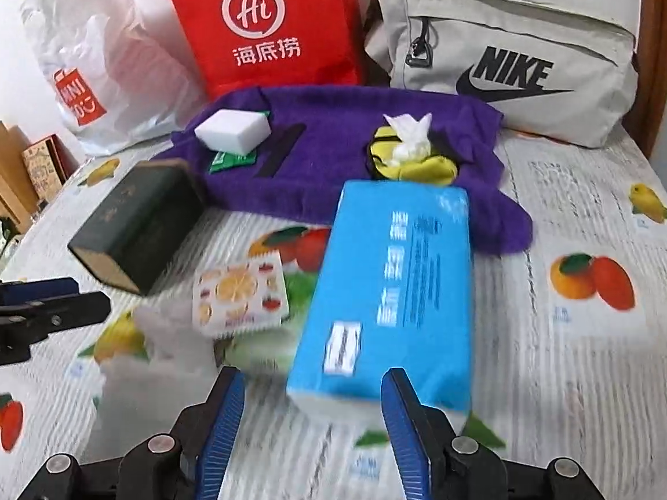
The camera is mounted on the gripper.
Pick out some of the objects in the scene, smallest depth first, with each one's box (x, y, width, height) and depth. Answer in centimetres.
blue tissue pack: [287, 181, 185, 250], 18.0 cm
green packet: [224, 272, 94, 105], 21.0 cm
orange print packet: [193, 251, 96, 87], 23.3 cm
dark green box: [68, 160, 137, 135], 26.4 cm
white sponge: [195, 109, 76, 47], 35.7 cm
green packet: [209, 149, 48, 24], 38.7 cm
black strip: [254, 123, 53, 55], 39.4 cm
purple towel: [158, 85, 375, 169], 40.2 cm

